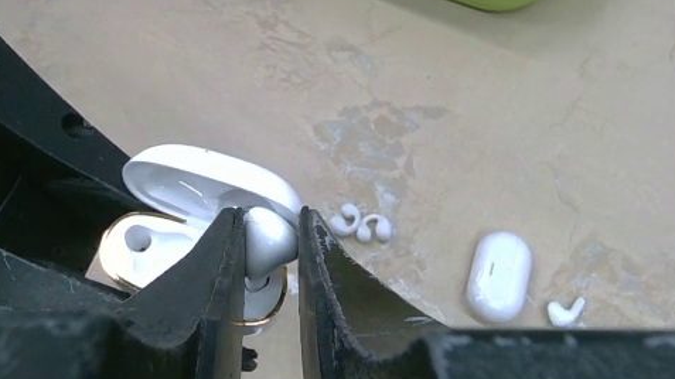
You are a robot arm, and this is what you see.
Question: Sideways move to line up with the white earbud at (x=345, y=222), please.
Answer: Right: 5.6 cm.

Question: Is the charging case at (x=188, y=181) sitting left or right of the fingertips?
Answer: Left.

Question: how much further forward from fingertips to the charging case at (x=188, y=181)
Answer: 0.9 cm.

